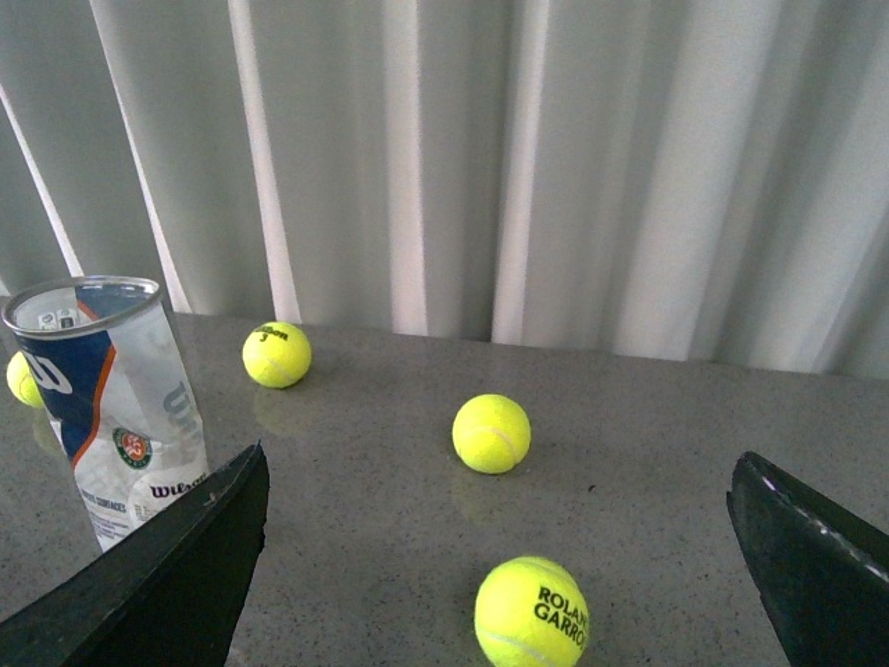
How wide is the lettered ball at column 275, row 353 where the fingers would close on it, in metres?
0.067m
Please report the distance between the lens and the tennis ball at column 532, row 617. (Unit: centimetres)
29.8cm
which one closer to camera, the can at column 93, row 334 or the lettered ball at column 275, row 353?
the can
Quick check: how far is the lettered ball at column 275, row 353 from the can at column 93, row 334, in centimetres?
30.9cm
